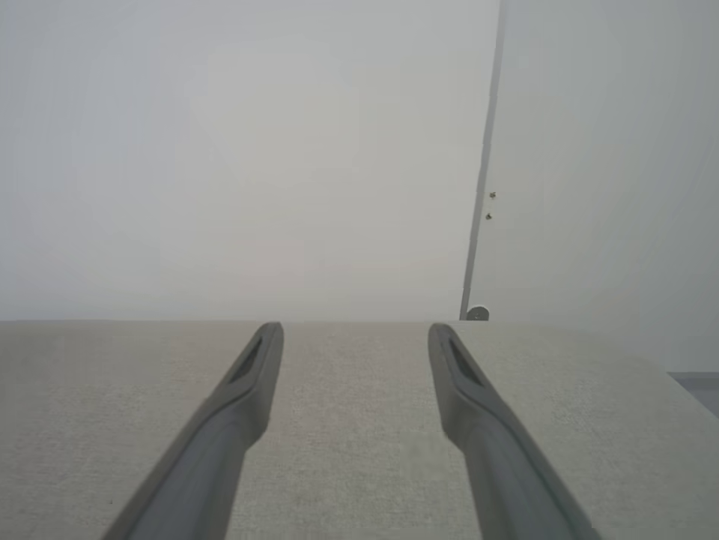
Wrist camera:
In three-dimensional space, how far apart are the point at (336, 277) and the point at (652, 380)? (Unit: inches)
17.5 inches

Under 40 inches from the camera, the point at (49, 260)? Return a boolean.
True

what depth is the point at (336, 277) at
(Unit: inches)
25.0 inches

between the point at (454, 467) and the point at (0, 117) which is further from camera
The point at (0, 117)

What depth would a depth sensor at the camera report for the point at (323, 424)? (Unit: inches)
10.9 inches

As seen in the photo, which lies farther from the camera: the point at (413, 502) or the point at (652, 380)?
The point at (652, 380)

